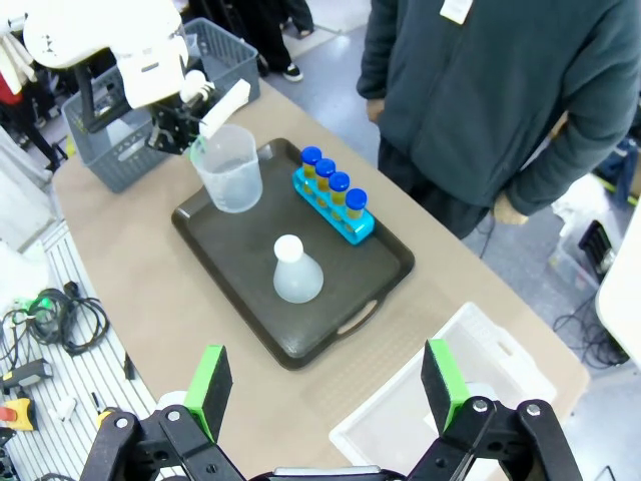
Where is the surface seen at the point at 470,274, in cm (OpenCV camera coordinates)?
(26.6, 4.6, 61.0)

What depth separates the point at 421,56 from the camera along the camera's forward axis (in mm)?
544

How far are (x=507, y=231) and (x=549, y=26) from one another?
4.787 feet

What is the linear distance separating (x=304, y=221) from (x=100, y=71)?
1.649 metres

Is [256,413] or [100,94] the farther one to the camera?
[100,94]

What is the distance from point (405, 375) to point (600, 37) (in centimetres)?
55.9

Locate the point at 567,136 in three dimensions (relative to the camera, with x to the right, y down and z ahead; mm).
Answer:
(390, -176, 465)

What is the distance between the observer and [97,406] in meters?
0.657

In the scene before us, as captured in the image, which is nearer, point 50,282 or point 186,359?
point 186,359

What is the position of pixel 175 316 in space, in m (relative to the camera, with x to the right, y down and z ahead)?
(-0.260, 0.122, 0.610)

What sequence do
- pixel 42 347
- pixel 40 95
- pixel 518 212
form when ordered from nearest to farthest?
pixel 518 212 < pixel 42 347 < pixel 40 95

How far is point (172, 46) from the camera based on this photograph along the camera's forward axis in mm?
325

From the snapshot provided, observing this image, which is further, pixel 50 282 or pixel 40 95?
pixel 40 95

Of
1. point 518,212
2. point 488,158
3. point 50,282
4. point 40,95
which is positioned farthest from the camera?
point 40,95

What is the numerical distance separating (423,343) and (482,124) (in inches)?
14.69

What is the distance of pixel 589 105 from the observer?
1.267 feet

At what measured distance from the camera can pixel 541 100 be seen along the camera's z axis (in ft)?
1.461

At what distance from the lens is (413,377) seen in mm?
547

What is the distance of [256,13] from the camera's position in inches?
65.29

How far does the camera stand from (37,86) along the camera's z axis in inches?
74.37

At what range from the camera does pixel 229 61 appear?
0.852 metres

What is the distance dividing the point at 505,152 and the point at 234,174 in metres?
0.444

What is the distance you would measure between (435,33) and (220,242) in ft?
1.719
